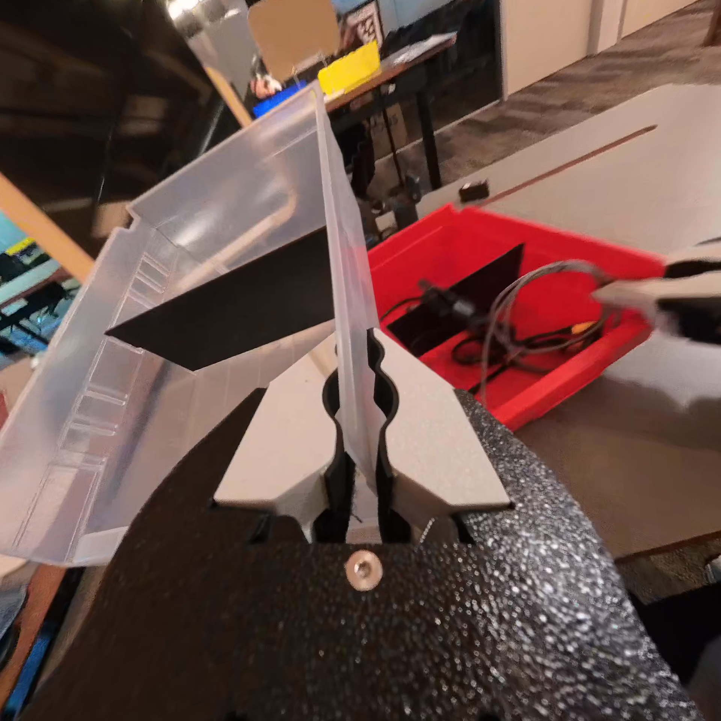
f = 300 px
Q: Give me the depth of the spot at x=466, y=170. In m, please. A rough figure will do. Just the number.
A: 2.5
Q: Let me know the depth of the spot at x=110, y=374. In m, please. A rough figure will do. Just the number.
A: 0.2
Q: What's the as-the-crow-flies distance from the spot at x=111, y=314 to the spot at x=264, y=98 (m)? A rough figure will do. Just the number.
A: 2.3
